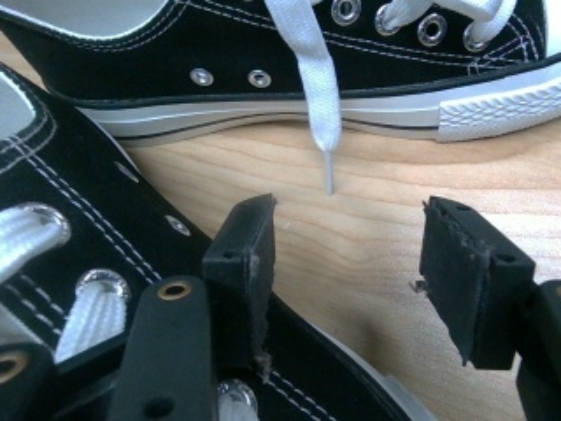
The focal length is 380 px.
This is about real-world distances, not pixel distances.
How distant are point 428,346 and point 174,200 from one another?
0.384 feet

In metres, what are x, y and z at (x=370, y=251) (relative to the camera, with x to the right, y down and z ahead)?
(0.034, 0.016, 0.142)

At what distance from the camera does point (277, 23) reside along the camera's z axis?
114 millimetres

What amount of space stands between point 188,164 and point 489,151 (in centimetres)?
13.3

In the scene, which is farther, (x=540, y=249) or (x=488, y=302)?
(x=540, y=249)

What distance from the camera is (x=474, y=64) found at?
130mm

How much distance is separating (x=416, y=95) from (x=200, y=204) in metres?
0.097

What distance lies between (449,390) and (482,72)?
109 mm

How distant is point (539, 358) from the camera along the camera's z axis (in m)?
0.059

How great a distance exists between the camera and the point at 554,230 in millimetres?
132

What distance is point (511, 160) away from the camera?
0.491 ft

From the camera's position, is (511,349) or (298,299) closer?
(511,349)

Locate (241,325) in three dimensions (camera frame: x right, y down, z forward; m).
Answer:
(-0.007, 0.021, 0.071)

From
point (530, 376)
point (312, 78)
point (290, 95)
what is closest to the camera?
point (530, 376)

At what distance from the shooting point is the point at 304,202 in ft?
0.516

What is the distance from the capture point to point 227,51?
5.22 inches

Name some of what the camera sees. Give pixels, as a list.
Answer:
- white lace (326, 176)

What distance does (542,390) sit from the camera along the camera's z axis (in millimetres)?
58
